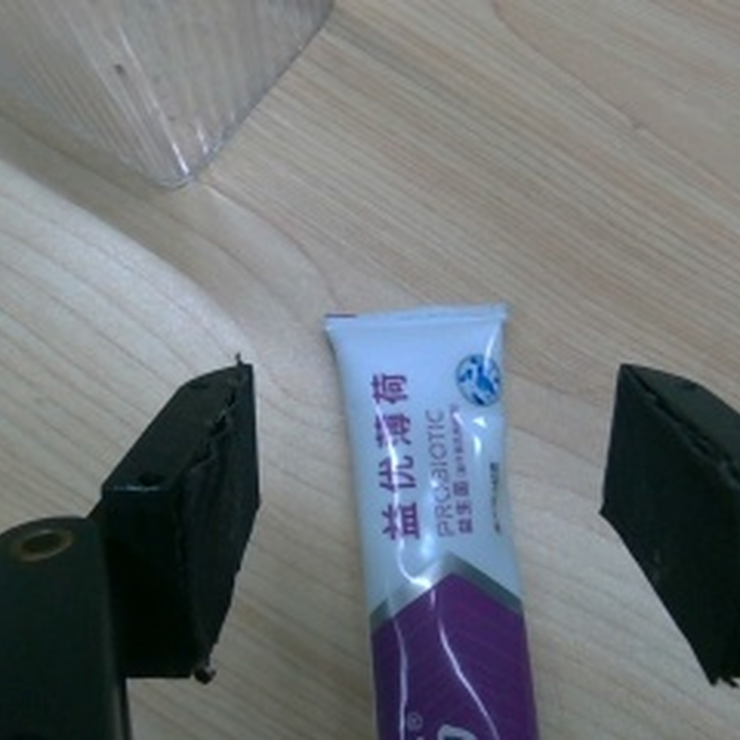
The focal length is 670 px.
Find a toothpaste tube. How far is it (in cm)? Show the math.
Position in the image: (417, 356)
Opposite edges: (362, 532), (509, 520)
Size in pixels = √((509 − 362)² + (532 − 520)²) = 147 px
Physical size ≈ 3.4 cm
Depth = focal length × physical size / size in pixels = 670 × 3.4 / 147 = 15.5 cm
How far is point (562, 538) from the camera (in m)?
0.165
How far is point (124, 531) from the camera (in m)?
0.068
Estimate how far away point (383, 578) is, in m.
0.144
